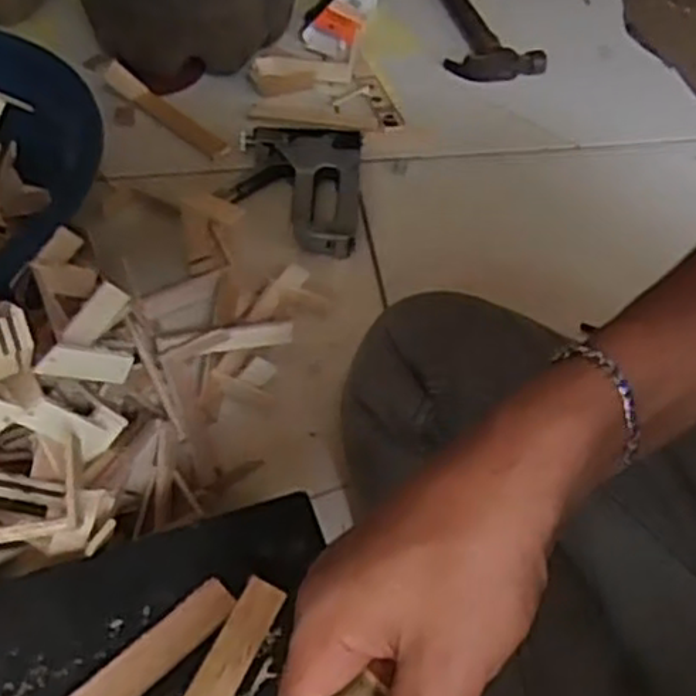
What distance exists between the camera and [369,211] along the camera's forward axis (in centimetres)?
80.0

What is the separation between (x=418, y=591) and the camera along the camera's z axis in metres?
0.277

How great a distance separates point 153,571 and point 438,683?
20.4 cm

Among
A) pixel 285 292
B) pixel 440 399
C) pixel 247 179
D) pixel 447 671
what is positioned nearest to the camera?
pixel 447 671

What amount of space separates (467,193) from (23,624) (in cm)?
56.4

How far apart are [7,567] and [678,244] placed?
628mm

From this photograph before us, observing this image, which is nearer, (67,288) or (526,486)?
(526,486)

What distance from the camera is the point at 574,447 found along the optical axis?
0.294 metres

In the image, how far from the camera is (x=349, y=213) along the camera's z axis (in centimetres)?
78.6

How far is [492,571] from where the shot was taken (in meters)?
0.278

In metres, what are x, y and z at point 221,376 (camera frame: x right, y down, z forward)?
(-0.092, 0.020, 0.648)

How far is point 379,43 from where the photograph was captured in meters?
0.953

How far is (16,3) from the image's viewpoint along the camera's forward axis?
94.1 centimetres

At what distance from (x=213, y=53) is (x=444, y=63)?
0.249 meters

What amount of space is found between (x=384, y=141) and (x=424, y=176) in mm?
54

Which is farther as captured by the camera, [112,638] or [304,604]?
[112,638]

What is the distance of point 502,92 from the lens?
0.914 m

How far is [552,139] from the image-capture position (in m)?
0.877

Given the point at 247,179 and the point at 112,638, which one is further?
the point at 247,179

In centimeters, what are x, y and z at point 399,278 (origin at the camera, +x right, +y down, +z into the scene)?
(4.4, -6.1, 76.2)

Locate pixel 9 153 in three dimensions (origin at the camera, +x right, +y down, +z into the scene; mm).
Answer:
(-289, -166, 739)

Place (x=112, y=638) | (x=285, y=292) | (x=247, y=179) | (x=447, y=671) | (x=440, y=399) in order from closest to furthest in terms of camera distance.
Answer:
(x=447, y=671) → (x=112, y=638) → (x=440, y=399) → (x=285, y=292) → (x=247, y=179)

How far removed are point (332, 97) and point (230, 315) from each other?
1.012 feet
